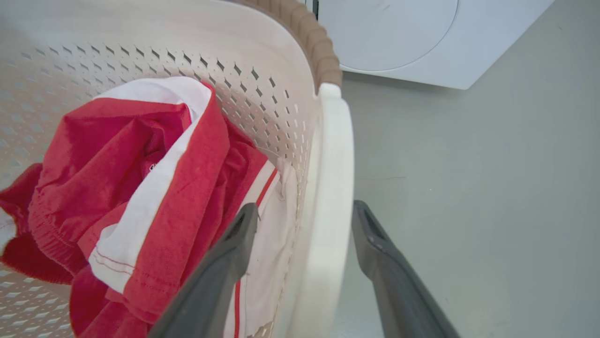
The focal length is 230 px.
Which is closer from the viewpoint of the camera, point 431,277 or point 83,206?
point 83,206

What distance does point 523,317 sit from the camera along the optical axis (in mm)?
208

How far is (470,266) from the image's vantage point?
0.224 meters

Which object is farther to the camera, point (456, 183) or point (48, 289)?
point (456, 183)

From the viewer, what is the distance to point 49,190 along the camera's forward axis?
0.135 metres

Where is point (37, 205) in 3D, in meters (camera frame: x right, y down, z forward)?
(-0.160, 0.011, 0.135)

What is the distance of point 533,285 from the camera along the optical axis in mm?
216

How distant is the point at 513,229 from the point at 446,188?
0.249ft

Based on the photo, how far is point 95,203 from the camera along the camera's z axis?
5.65 inches

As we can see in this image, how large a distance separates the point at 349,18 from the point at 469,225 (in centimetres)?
22.9

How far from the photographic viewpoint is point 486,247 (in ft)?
0.749

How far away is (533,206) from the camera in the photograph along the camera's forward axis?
0.237 meters

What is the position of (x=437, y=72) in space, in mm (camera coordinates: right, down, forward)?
(139, -117, 232)

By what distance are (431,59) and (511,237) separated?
195 millimetres

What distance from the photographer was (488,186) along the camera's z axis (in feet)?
0.803

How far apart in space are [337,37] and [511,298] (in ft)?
0.970

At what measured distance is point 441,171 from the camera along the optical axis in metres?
0.250

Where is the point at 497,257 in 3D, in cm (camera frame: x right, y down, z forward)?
(19.5, 6.9, 22.5)

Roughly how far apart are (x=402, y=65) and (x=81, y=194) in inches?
11.19

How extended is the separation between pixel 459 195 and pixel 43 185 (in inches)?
13.48

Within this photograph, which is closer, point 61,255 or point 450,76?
point 61,255
